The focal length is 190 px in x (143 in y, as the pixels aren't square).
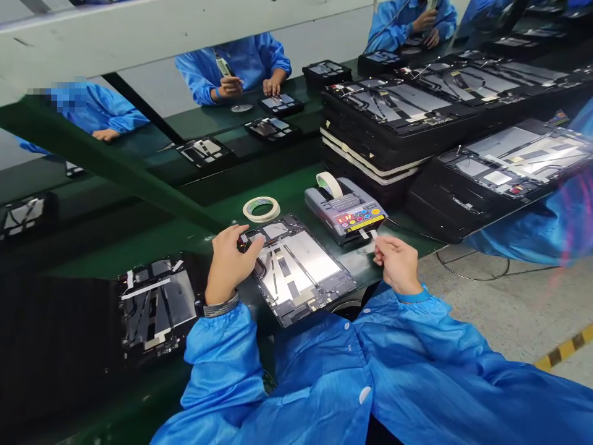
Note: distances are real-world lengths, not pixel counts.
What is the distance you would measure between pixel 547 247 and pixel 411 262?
642 millimetres

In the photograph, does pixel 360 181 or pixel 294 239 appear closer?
pixel 294 239

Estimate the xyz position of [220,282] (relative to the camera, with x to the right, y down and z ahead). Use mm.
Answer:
(-112, 121, 308)

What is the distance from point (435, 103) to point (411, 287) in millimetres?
408

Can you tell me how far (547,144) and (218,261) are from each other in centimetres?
60.8

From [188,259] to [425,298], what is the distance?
0.50m

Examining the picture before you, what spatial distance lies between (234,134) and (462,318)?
157.1 centimetres

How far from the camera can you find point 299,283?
13.51 inches

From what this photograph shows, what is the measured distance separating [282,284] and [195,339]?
15.3 cm

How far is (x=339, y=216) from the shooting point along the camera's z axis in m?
0.37

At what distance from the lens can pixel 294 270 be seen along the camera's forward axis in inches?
14.19

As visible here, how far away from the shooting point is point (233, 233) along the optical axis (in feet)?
1.22

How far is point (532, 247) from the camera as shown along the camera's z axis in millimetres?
562

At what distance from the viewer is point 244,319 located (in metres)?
0.32

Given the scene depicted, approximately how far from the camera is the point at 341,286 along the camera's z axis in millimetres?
320

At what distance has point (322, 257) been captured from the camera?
0.36 metres

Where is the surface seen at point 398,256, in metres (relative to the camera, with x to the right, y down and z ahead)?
(0.185, 0.080, 0.328)

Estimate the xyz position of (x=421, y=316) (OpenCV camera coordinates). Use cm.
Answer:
(21.2, 20.9, 30.0)

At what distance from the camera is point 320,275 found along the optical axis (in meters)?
0.34

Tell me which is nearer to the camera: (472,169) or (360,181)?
(472,169)
